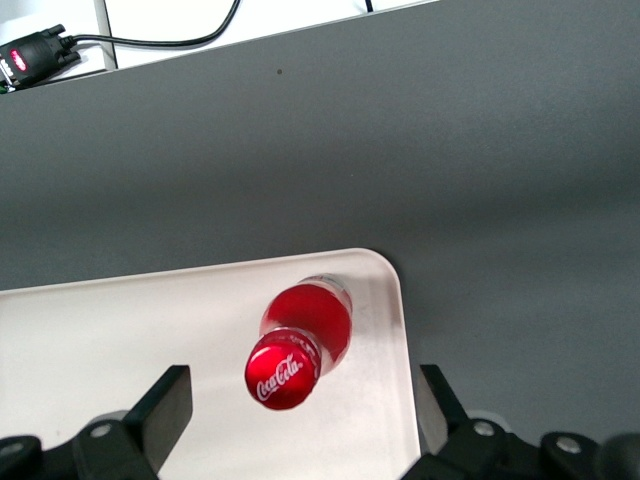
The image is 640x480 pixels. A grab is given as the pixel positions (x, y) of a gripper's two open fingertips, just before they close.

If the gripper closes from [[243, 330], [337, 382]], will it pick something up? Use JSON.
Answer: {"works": true}

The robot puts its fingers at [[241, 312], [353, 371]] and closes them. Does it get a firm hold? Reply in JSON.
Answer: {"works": true}

